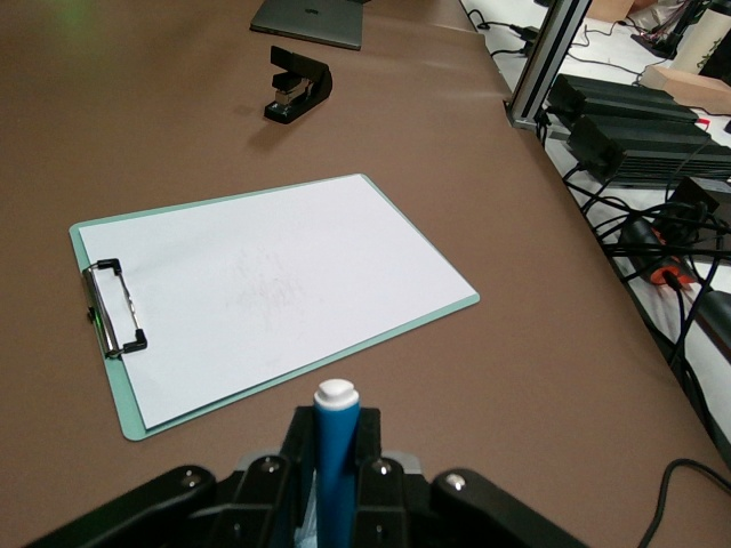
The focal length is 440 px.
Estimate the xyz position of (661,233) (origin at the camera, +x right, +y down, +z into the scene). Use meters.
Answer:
(0.354, -0.052, 0.528)

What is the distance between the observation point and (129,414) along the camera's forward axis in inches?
11.05

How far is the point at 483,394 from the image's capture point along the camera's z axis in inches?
13.62

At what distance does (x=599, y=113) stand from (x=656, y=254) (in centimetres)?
39.1

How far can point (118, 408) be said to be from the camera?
282mm

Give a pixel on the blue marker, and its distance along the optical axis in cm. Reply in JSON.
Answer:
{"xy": [337, 451], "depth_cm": 14.9}

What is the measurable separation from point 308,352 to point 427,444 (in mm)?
110

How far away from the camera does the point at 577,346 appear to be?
15.89 inches

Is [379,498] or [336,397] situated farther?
[336,397]

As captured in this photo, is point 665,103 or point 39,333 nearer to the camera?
point 39,333

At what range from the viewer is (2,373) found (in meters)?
0.28

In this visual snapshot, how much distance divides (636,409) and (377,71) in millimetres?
680

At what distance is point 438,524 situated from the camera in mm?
106

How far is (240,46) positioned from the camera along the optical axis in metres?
0.76

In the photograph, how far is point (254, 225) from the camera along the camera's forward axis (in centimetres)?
43.2

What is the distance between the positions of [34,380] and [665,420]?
473mm

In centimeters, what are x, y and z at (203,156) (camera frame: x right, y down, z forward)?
(-18.7, -13.6, 50.2)

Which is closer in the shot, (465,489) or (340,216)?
(465,489)
